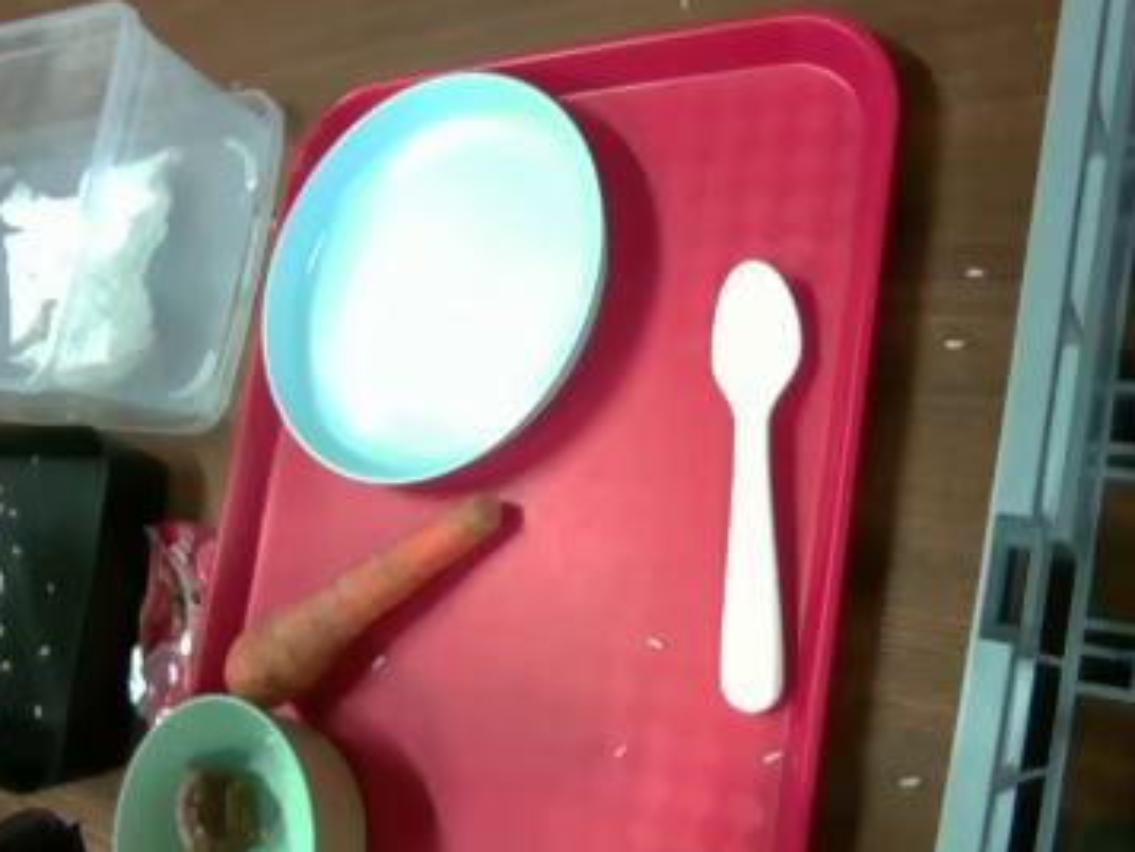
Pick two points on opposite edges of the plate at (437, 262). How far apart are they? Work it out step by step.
Actual size ≈ 18.0 cm
Edges: (433, 81), (433, 475)
Size in the image = 475 - 81 = 394 px
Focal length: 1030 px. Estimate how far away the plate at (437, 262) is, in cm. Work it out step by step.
Depth = focal length * actual size / size in the image = 1030 * 18.0 / 394 = 47.1 cm
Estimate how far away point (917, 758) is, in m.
0.329
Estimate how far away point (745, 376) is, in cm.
37.2
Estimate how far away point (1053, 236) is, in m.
0.241
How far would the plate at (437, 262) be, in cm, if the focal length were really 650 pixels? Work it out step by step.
Depth = focal length * actual size / size in the image = 650 * 18.0 / 394 = 29.7 cm
